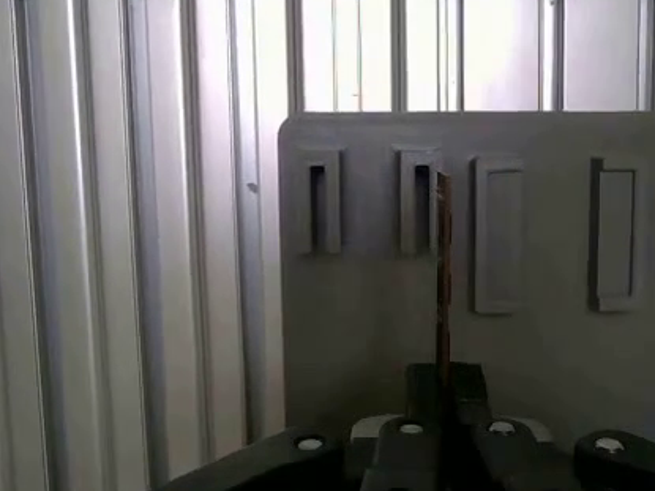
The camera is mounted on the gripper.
From the camera's viewpoint, the closer of the spot at pixel (598, 35) and the spot at pixel (40, 476) is the spot at pixel (598, 35).
In camera coordinates, the spot at pixel (116, 340) has a depth of 25.5 centimetres.
The depth of the spot at pixel (640, 250) is 22.3 centimetres.
The spot at pixel (442, 171) lies at roughly 22.9 centimetres from the camera.
Along the camera's viewing axis, the spot at pixel (357, 141) is 22.9 centimetres out.
The image puts the spot at pixel (239, 206) at a depth of 24.6 centimetres.
